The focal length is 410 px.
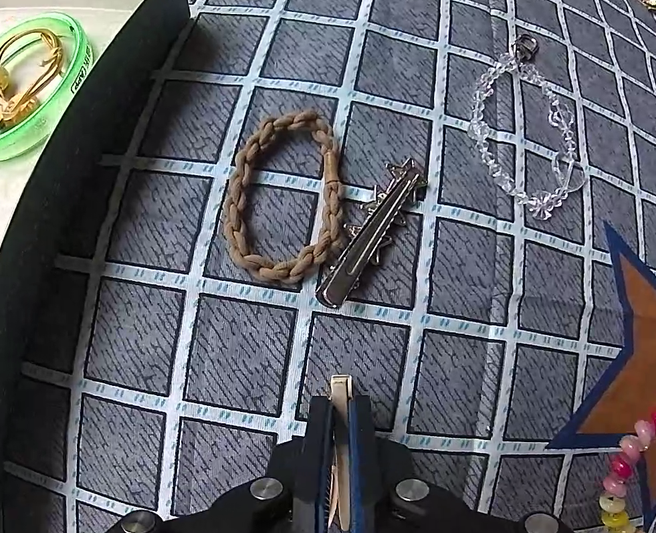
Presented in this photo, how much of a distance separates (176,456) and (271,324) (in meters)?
0.058

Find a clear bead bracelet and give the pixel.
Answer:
[528, 139]

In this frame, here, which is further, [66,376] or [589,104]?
[589,104]

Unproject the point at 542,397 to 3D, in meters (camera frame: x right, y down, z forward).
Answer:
(0.086, 0.051, 0.143)

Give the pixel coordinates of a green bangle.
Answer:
[27, 89]

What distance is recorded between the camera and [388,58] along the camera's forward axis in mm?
168

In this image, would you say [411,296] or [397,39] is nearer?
[411,296]

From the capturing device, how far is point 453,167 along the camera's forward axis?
15.7 cm

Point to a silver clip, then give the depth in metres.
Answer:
(371, 233), 0.142 metres

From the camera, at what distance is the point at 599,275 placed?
0.517 ft

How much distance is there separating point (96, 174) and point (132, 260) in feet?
0.134

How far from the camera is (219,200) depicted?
14.6 centimetres

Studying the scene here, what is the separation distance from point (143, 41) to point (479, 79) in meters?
0.147

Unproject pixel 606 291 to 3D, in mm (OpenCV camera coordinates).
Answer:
(126, 9, 156)

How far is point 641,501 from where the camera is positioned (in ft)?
0.450

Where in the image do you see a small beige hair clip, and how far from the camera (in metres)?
(341, 390), 0.125 metres

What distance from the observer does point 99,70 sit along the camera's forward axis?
11.8 cm

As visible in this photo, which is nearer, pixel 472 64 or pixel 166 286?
pixel 166 286

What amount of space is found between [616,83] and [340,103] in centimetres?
17.7

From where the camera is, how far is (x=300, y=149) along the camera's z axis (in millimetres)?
154

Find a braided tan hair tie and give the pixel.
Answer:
(281, 196)

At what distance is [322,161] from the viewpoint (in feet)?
0.506
